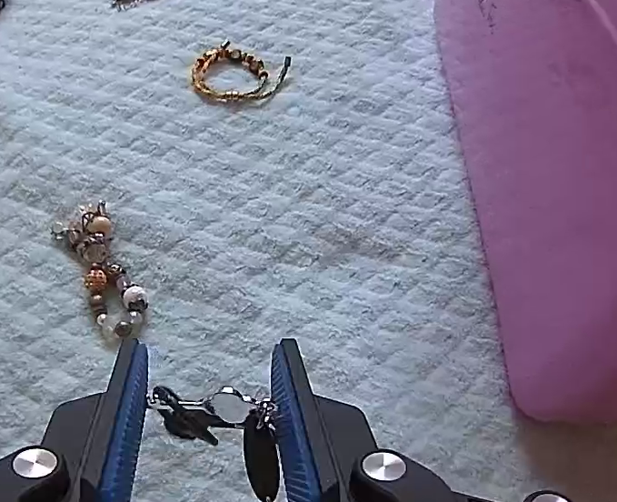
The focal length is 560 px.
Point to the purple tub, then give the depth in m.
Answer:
(612, 121), 0.135 m

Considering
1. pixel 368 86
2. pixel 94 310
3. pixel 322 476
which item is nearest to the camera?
pixel 322 476

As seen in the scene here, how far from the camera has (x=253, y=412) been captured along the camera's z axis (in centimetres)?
11.8

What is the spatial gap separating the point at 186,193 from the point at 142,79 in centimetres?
10.0

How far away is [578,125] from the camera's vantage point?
0.16 metres

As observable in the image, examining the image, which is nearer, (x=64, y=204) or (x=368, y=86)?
(x=64, y=204)

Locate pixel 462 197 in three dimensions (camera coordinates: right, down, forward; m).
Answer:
(0.087, -0.029, 0.305)

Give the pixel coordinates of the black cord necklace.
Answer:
(204,416)

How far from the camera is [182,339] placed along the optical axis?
10.09 inches

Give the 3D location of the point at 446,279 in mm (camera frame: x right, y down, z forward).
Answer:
(71, 15, 281)

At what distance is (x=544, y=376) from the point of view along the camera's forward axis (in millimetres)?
212

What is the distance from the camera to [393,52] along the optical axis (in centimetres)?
36.8

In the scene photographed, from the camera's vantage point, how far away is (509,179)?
0.24 metres

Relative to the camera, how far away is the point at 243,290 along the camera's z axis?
270 mm

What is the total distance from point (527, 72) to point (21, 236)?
0.866ft

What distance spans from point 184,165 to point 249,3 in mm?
163

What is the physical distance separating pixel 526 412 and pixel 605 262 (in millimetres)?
113

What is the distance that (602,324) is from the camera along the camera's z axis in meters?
0.16

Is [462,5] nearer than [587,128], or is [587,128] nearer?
[587,128]
